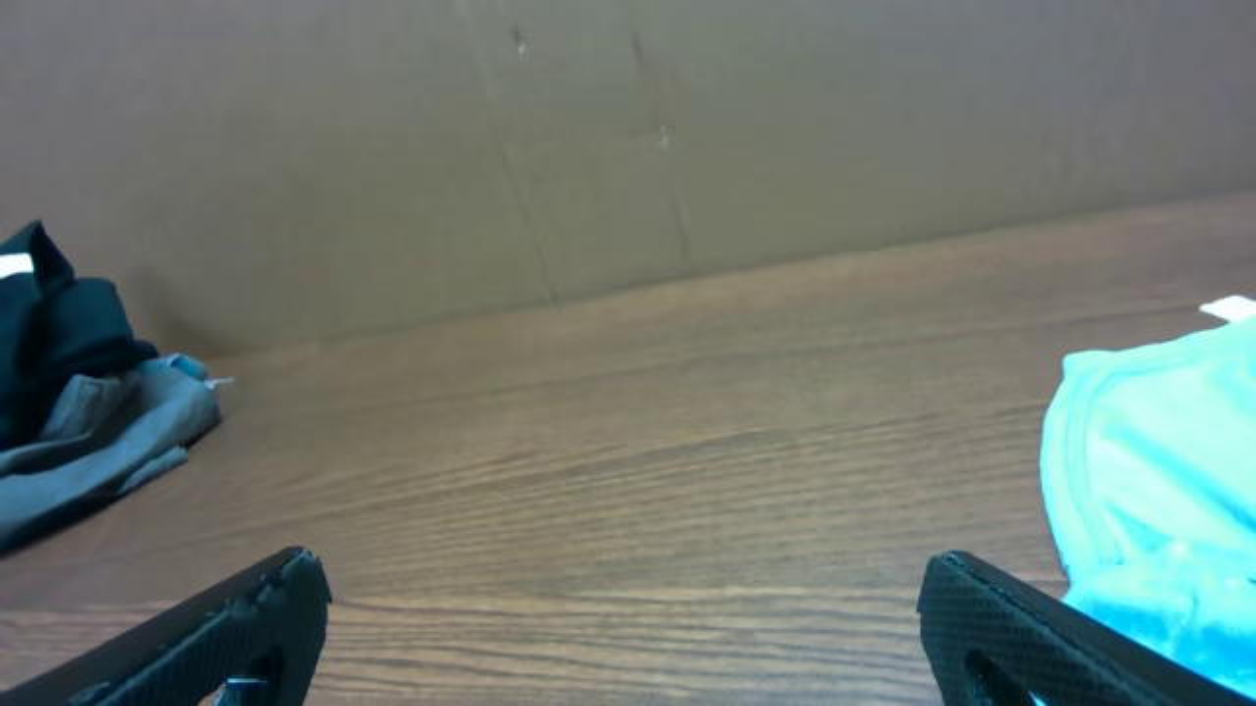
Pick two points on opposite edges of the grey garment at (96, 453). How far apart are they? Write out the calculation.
Real size ≈ 9.9 cm
Edge pixels: (64, 389), (118, 496)
Size in pixels = √((118 − 64)² + (496 − 389)²) = 120 px
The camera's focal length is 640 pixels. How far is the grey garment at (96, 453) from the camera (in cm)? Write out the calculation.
Depth = focal length × real size ÷ size in pixels = 640 × 9.9 ÷ 120 = 52.8 cm
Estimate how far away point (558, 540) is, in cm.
36.6
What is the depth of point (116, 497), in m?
0.539
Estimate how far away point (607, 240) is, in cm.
63.1
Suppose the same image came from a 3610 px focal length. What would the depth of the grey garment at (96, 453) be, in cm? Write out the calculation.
Depth = focal length × real size ÷ size in pixels = 3610 × 9.9 ÷ 120 = 297.8 cm
